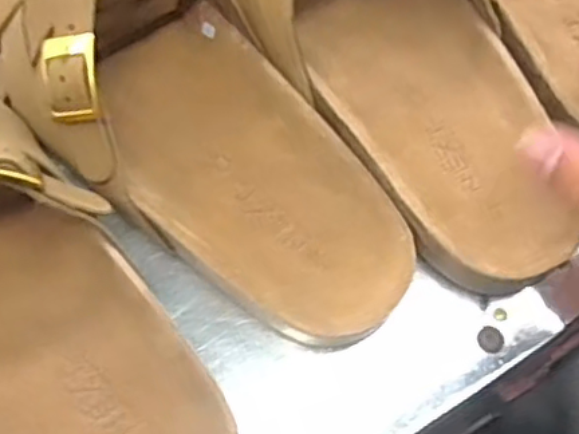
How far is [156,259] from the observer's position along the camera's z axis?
1.035ft

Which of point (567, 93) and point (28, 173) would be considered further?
point (567, 93)

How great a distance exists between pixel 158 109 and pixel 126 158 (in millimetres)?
26

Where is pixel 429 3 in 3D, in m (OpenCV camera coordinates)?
(0.062, -0.095, 0.353)

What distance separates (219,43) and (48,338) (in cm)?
14.3

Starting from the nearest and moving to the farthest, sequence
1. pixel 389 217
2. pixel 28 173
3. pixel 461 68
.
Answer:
pixel 28 173, pixel 389 217, pixel 461 68

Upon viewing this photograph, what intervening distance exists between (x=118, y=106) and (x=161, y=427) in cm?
13.5

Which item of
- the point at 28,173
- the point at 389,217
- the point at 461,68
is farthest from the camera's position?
the point at 461,68

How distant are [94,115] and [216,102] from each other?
2.40 inches

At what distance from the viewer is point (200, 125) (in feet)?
1.066

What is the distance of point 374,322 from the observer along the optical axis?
0.291m

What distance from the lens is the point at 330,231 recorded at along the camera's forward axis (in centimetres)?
30.9

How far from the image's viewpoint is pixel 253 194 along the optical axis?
316mm

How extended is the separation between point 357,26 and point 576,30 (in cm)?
10.0

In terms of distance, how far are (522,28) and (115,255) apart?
199 mm

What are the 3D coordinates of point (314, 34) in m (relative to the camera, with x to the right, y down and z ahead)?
(0.010, -0.080, 0.344)

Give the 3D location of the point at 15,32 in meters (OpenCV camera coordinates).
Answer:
(-0.110, -0.074, 0.306)

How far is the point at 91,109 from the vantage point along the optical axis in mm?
281

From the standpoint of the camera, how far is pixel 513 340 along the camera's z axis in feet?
1.004

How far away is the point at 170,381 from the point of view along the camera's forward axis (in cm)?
28.0

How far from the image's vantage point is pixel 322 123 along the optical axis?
0.315 m

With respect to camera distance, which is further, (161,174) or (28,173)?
(161,174)
